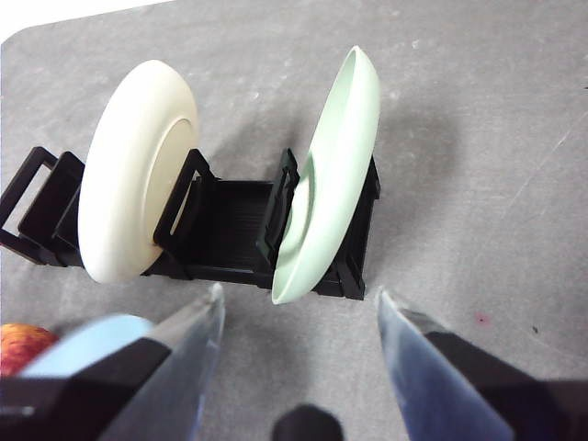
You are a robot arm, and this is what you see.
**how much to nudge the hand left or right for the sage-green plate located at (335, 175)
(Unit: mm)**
19 mm to the right

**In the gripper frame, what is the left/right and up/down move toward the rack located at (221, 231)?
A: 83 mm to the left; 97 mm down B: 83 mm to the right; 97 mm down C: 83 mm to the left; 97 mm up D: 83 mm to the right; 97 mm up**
A

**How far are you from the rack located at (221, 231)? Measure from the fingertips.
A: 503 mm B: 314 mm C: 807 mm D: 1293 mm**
B

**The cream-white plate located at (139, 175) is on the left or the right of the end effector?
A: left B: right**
A

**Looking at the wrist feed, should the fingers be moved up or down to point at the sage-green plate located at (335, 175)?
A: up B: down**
A

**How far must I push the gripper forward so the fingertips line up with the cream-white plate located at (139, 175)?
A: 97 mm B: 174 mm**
B

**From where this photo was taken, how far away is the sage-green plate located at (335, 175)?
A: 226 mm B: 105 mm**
A

